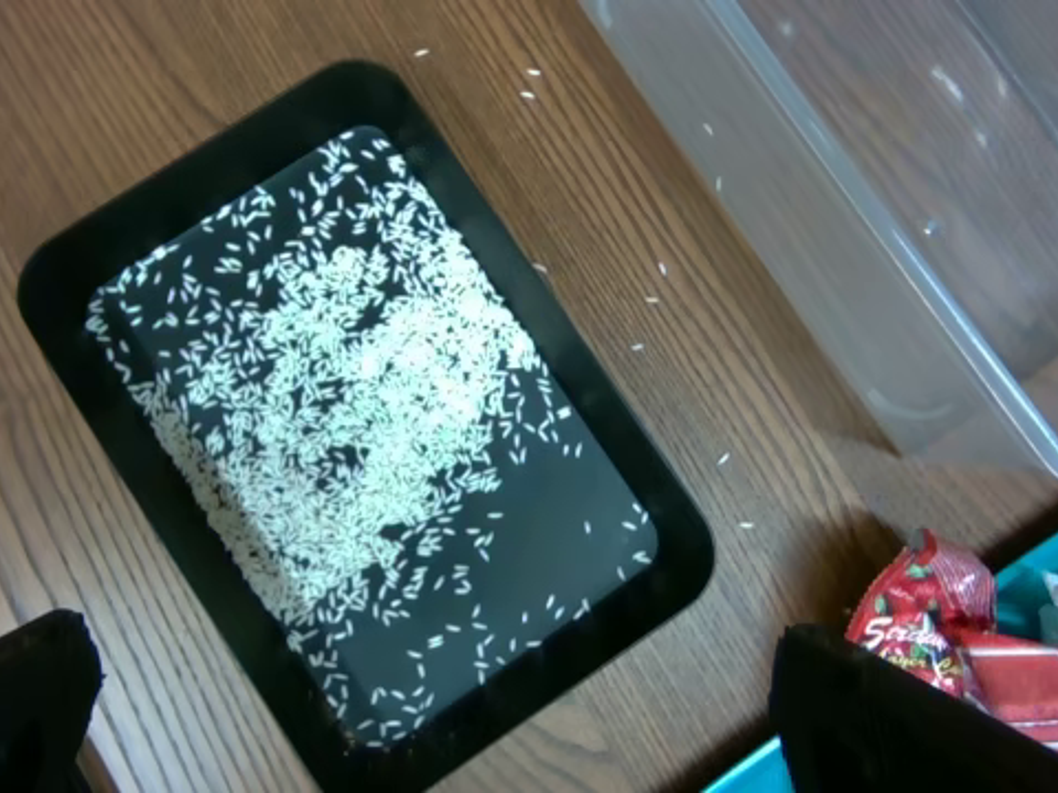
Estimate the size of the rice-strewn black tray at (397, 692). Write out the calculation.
True span ≈ 27.8 cm
Opposite edges: (182, 158), (545, 703)
Span in pixels = √((545 - 182)² + (703 - 158)²) = 655 px
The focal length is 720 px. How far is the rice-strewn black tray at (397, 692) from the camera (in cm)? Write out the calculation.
Depth = focal length · true span / span in pixels = 720 · 27.8 / 655 = 30.6 cm
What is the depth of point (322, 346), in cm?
32.9
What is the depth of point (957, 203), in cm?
34.6
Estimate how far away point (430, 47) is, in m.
0.348
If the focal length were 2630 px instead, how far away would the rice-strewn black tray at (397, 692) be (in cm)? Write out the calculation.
Depth = focal length · true span / span in pixels = 2630 · 27.8 / 655 = 111.6 cm
